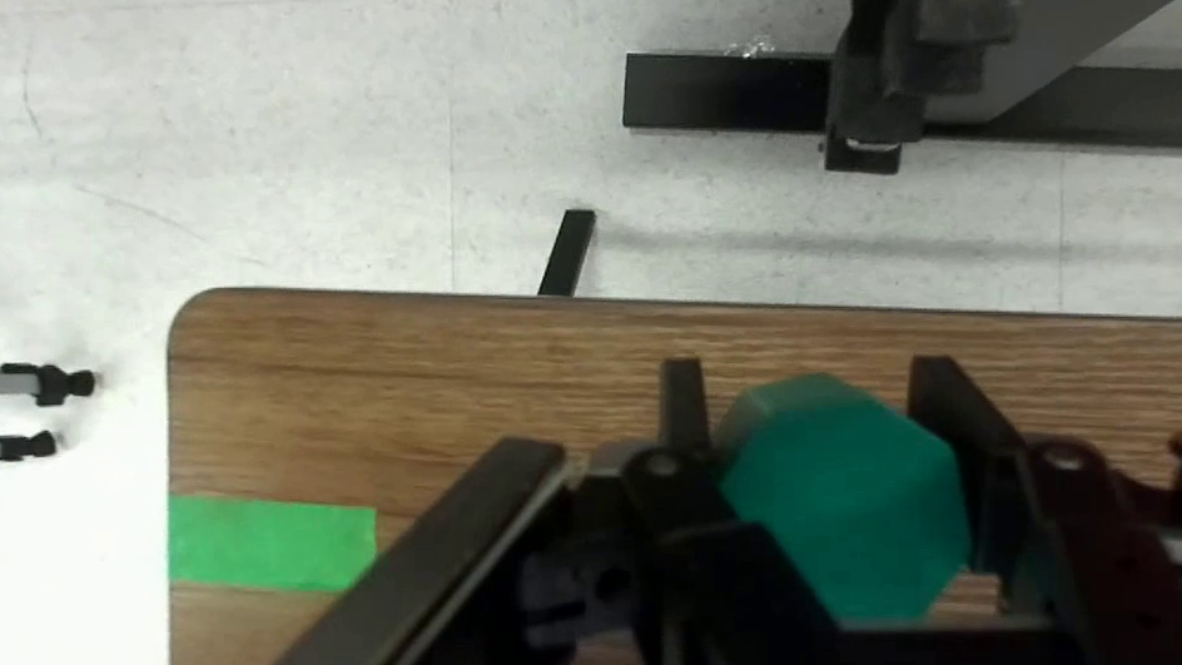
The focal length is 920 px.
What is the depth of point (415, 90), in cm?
94.6
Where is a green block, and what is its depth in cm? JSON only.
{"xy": [840, 479], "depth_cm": 14.3}
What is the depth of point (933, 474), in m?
0.144
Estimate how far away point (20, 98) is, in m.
1.015
